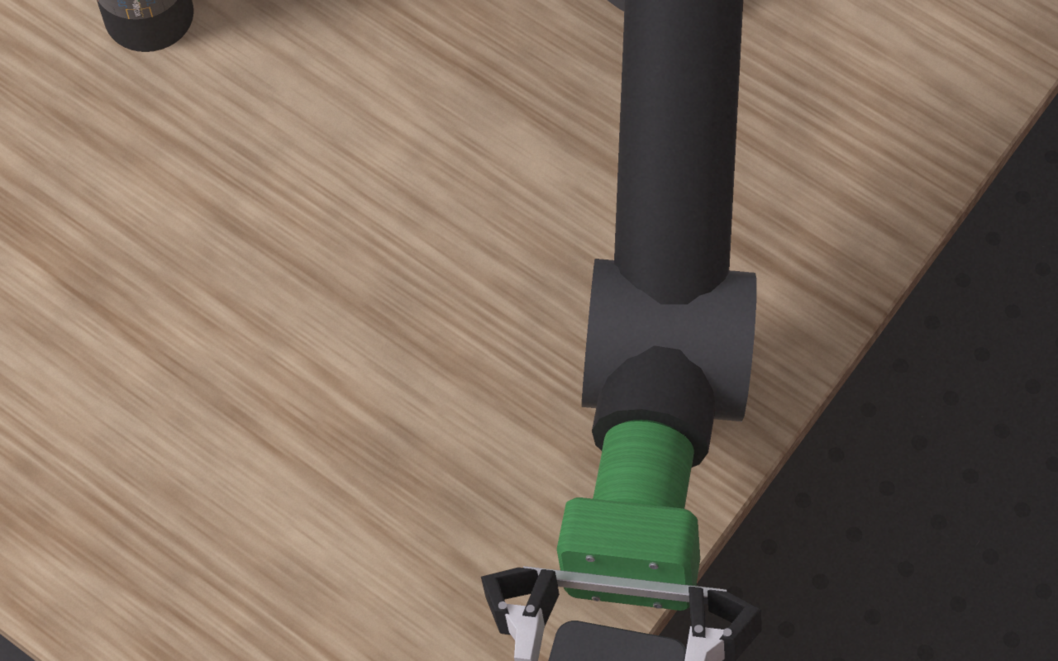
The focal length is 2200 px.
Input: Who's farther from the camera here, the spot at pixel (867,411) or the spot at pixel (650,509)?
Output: The spot at pixel (867,411).
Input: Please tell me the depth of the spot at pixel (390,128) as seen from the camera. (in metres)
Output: 1.43m.
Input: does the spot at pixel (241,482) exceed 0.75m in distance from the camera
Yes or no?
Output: Yes.
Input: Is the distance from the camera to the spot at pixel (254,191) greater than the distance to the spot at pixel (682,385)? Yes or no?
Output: Yes.
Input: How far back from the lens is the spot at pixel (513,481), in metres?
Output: 1.33m.
